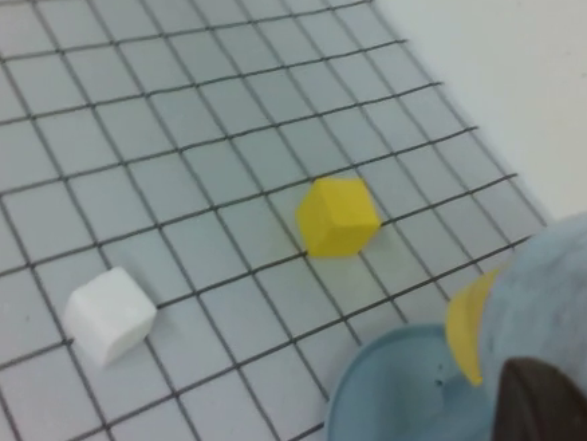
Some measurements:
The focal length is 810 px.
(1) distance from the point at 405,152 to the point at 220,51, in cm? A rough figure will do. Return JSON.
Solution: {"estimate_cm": 16}
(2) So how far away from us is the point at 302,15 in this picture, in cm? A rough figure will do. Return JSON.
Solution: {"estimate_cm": 66}
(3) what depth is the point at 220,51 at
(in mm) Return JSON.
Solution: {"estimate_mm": 603}
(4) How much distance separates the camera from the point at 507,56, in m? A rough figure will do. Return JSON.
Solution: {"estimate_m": 0.62}
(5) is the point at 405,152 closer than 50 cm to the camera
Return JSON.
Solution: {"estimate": false}
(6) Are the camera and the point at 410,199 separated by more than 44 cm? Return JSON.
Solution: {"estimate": true}
